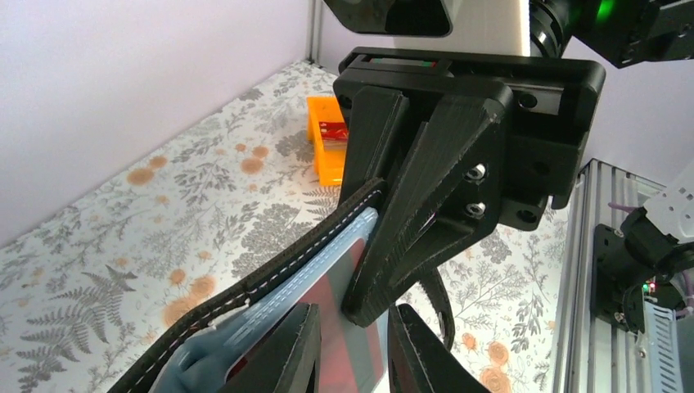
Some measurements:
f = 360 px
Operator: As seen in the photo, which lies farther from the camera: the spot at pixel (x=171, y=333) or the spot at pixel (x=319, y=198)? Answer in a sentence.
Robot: Given the spot at pixel (x=171, y=333) and the spot at pixel (x=319, y=198), the farther one from the lens is the spot at pixel (x=319, y=198).
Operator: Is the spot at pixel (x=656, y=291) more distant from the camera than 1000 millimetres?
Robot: No
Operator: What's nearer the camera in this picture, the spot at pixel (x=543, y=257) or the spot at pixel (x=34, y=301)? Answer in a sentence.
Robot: Between the spot at pixel (x=543, y=257) and the spot at pixel (x=34, y=301), the lens is nearest to the spot at pixel (x=34, y=301).
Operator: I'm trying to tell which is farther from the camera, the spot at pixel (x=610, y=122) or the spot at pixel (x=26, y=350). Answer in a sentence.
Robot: Depth comparison of the spot at pixel (x=610, y=122) and the spot at pixel (x=26, y=350): the farther is the spot at pixel (x=610, y=122).
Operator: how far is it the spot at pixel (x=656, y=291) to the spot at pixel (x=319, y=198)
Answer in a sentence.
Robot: The segment joining the spot at pixel (x=656, y=291) and the spot at pixel (x=319, y=198) has a length of 568 millimetres.
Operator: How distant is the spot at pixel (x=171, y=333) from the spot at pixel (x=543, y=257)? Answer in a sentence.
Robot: The estimated distance from the spot at pixel (x=171, y=333) to the spot at pixel (x=543, y=257) is 628 millimetres.
